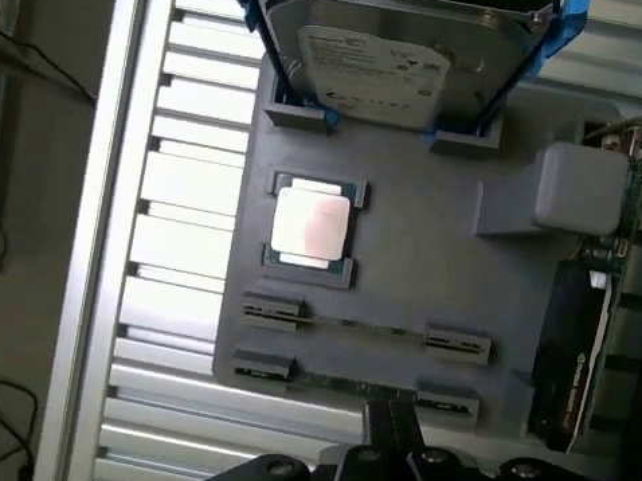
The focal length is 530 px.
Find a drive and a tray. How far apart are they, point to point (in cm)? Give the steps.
Drive: pixel (394, 58), depth ≈ 20.9 cm
Tray: pixel (427, 274), depth ≈ 31.7 cm
Offset in the image plane ≈ 9.2 cm
Depth offset = 31.7 − 20.9 = 10.8 cm
Total distance = √(offset in the image plane² + depth offset²) = √(9.2² + 10.8²) = 14.2 cm
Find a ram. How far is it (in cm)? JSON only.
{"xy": [333, 382], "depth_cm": 32.3}
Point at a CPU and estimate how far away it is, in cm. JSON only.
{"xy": [312, 225], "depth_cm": 30.4}
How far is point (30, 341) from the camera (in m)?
1.207
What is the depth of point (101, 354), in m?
0.334
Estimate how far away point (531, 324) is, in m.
0.316
